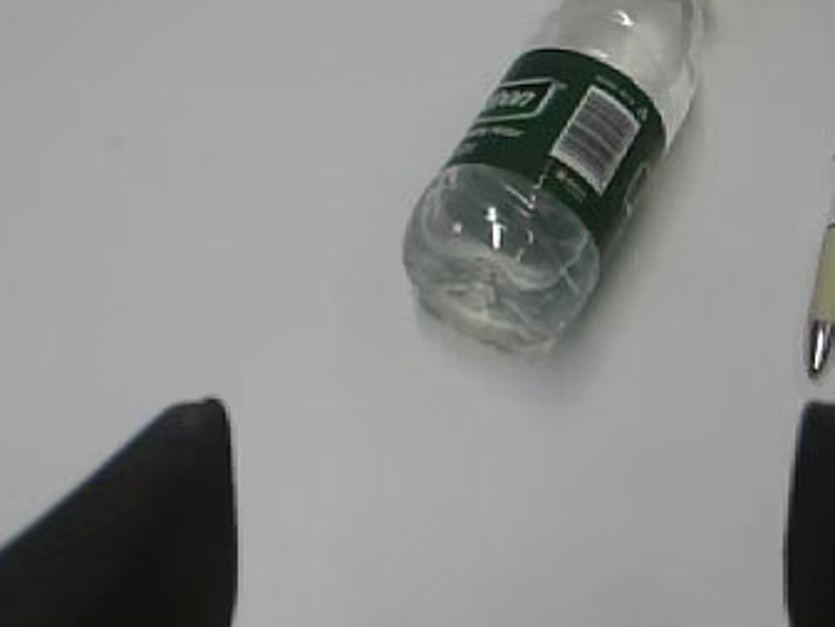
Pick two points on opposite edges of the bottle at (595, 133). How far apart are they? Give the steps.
True size: about 5.3 cm
Opposite edges: (501, 83), (652, 164)
Size in the image = sqrt((652 - 501)^2 + (164 - 83)^2) = 171 px
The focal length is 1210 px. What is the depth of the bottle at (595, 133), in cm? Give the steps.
Distance = focal length * true size / size in the image = 1210 * 5.3 / 171 = 37.5 cm
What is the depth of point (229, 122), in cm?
43.2
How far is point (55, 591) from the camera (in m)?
0.084
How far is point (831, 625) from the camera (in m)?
0.106
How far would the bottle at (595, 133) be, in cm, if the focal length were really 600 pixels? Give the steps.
Distance = focal length * true size / size in the image = 600 * 5.3 / 171 = 18.6 cm
